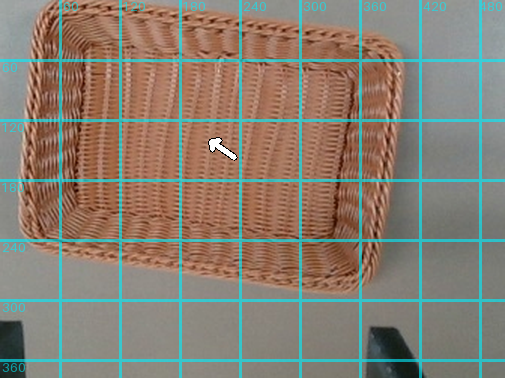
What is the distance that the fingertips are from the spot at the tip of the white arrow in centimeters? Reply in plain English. About 43.7 centimetres from the spot at the tip of the white arrow.
